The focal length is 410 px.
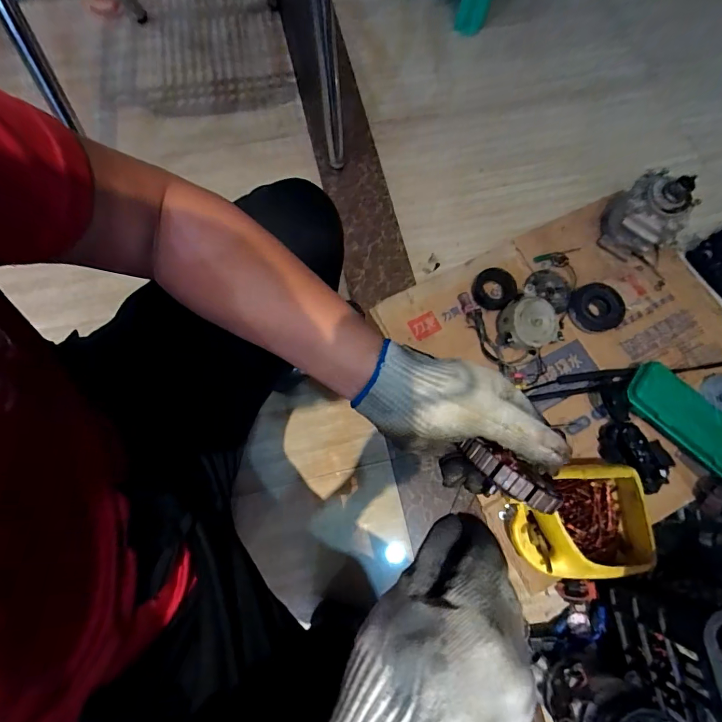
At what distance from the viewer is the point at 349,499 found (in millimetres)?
786

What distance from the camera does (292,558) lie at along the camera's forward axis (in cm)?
73.9

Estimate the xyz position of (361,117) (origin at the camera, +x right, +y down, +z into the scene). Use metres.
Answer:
(0.002, -0.569, 0.962)

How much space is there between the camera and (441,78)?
1.089 metres

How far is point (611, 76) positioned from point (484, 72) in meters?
0.396

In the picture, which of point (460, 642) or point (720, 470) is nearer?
point (460, 642)

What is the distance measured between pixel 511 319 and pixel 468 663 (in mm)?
729

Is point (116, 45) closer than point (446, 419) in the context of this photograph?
No

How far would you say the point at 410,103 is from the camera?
3.422 ft

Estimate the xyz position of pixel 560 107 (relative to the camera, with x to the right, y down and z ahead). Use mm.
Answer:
(552, -699, 1136)

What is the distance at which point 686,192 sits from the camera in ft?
2.723

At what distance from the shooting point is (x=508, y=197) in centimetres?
101.6

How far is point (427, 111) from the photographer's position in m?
1.051

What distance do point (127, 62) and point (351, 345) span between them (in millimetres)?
1228

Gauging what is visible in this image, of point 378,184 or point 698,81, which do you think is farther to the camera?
point 698,81

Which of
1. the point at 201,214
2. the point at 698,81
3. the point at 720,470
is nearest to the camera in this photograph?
the point at 201,214

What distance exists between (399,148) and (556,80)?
54.9 cm

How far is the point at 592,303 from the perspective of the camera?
88.7 cm

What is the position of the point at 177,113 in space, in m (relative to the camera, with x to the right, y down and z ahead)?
(-0.437, -0.587, 0.978)

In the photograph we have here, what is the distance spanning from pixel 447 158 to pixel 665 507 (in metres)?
0.897

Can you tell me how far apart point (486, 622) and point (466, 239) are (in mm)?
894

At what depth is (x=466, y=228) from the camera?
972 mm

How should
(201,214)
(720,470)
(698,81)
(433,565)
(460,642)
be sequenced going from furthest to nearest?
(698,81) > (720,470) > (201,214) > (433,565) > (460,642)
